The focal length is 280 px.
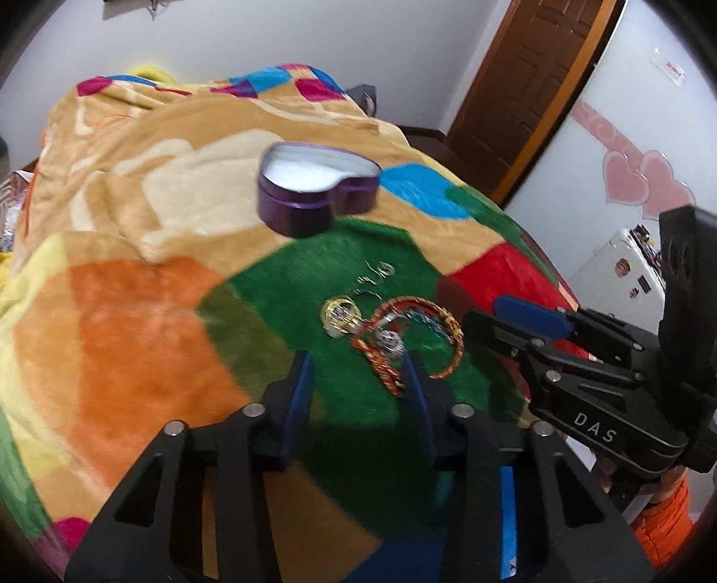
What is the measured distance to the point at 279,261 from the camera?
165 millimetres

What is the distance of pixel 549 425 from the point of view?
0.203ft

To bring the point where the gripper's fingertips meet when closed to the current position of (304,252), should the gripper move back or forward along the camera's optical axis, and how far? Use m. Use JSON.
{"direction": "forward", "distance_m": 0.044}

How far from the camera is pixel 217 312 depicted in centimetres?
13.0

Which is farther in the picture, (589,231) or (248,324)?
(589,231)

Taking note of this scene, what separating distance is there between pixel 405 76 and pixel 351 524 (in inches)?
77.27

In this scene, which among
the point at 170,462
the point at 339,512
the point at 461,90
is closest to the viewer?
the point at 170,462

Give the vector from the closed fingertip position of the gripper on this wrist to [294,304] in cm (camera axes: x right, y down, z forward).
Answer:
(-3.5, -2.6, 1.7)

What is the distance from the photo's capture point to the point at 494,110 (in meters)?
1.448

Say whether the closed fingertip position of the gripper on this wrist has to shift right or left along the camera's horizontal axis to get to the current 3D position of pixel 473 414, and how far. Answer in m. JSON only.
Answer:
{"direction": "right", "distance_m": 0.036}

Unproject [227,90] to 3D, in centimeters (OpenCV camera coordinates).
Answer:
(-33.1, -50.0, 50.2)

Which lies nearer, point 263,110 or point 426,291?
point 426,291

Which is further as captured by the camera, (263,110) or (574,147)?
(574,147)

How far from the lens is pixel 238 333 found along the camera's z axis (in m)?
0.124

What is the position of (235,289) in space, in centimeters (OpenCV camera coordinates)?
(-6.9, 0.0, 14.4)

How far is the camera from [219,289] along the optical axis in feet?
0.462

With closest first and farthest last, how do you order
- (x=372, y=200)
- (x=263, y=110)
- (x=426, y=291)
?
(x=426, y=291)
(x=372, y=200)
(x=263, y=110)

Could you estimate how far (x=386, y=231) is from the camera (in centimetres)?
19.1

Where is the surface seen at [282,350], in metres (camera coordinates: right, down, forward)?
(-0.037, 0.030, 0.127)

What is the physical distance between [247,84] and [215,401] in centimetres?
74.0

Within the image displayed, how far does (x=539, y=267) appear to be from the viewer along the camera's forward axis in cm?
24.4

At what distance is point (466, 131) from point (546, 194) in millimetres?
1143

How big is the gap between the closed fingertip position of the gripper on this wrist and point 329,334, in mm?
21

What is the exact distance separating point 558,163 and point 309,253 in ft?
3.766

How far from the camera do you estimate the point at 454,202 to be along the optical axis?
0.267m

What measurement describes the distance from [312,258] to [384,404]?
9.9 cm

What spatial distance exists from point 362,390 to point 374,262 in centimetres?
8.8
